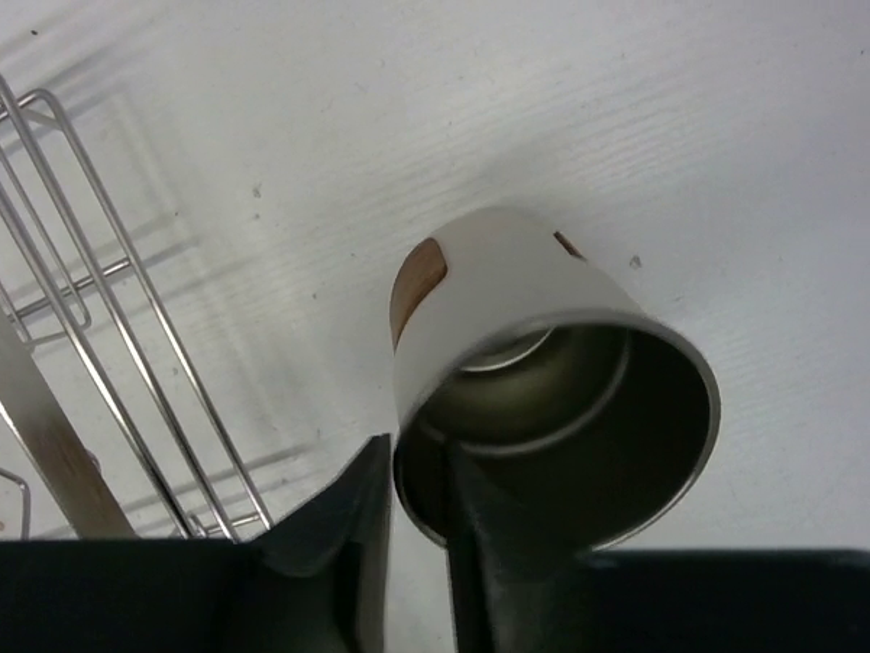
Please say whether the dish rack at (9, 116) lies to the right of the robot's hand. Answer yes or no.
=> no
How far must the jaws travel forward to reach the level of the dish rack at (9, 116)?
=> ~5.0 in
